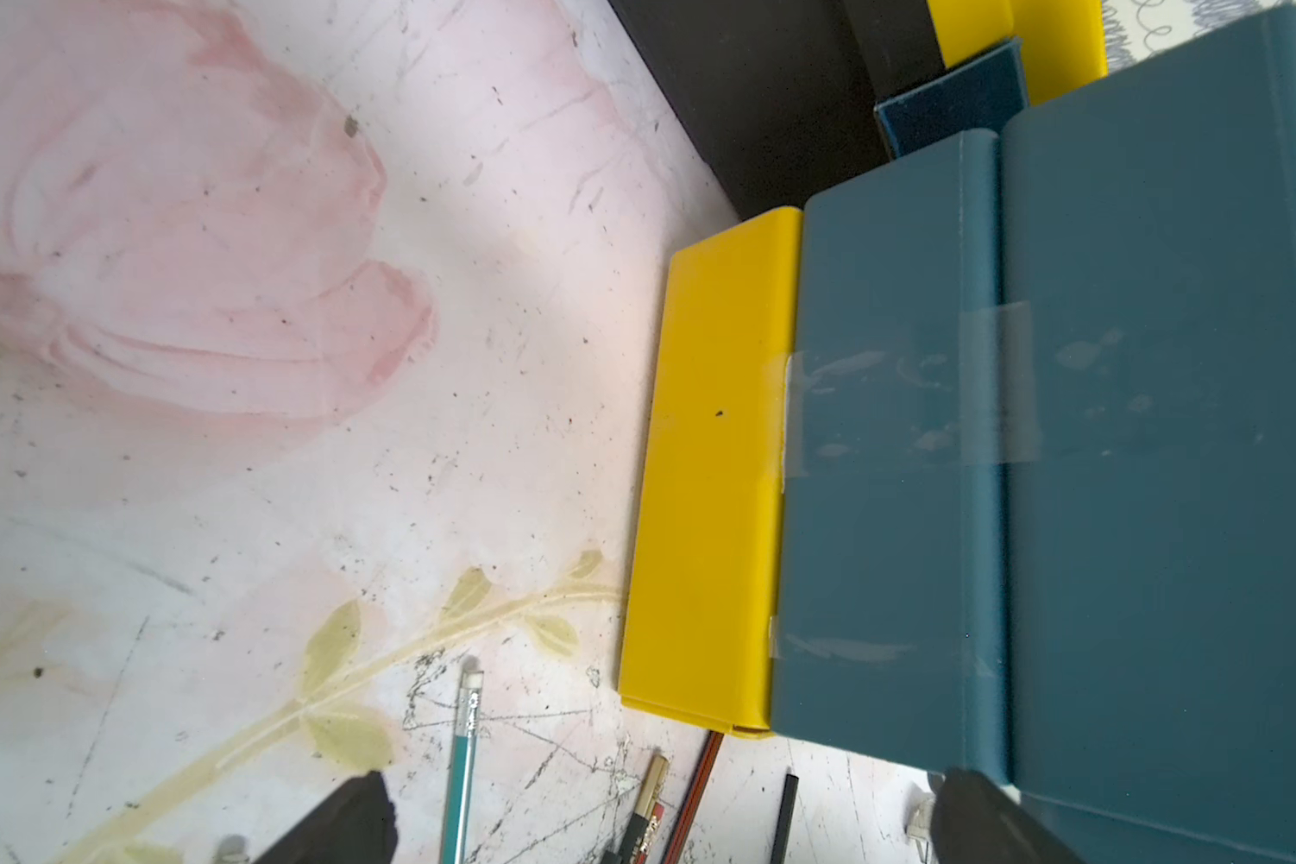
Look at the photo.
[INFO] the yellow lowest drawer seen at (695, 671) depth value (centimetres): 22.1
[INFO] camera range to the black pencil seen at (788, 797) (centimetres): 35.9
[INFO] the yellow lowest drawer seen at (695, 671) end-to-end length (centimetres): 20.2
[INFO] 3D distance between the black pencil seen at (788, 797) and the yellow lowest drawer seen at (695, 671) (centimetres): 19.1
